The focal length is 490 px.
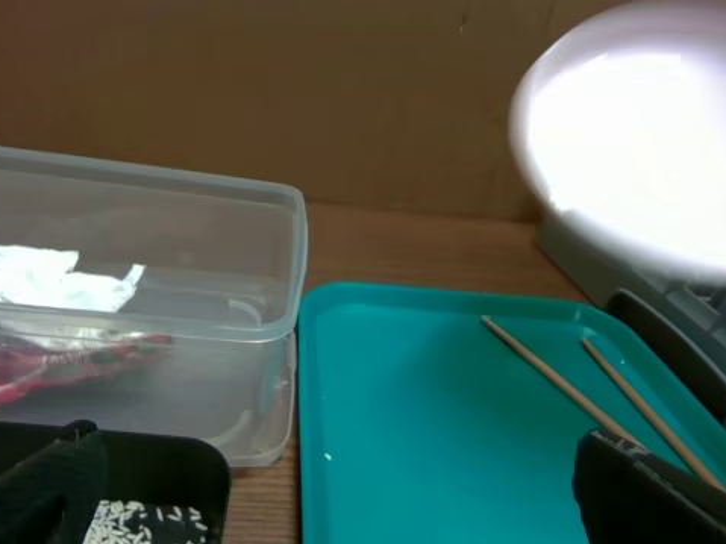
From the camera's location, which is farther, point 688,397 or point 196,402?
point 688,397

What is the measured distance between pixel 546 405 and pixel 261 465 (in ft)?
0.696

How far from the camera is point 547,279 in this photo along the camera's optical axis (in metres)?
0.551

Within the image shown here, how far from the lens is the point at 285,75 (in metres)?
0.540

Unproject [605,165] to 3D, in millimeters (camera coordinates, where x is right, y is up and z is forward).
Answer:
(140, 61, 290)

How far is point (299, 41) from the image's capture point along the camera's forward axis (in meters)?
0.523

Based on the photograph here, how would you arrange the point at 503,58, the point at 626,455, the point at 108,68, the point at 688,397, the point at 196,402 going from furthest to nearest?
1. the point at 503,58
2. the point at 108,68
3. the point at 688,397
4. the point at 196,402
5. the point at 626,455

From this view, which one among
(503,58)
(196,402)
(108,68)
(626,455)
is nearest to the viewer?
(626,455)

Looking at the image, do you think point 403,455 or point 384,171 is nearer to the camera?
point 403,455

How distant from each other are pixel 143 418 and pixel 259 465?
0.069 meters

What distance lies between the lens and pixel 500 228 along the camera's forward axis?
0.654 meters

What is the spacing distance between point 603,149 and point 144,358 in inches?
10.96

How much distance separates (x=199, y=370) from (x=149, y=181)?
0.183 m

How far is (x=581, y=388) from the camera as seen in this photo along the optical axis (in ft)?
1.272

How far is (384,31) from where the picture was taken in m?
0.530

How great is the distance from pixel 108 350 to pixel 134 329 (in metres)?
0.024

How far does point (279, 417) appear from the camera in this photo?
0.282m

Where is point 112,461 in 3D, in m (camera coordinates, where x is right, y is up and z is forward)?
(-0.121, -0.092, 0.231)

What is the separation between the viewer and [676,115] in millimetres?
303

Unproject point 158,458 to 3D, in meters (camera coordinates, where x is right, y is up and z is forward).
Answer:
(-0.099, -0.090, 0.232)

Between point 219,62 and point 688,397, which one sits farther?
point 219,62

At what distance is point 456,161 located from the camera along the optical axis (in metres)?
0.622

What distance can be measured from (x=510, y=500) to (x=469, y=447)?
40 millimetres
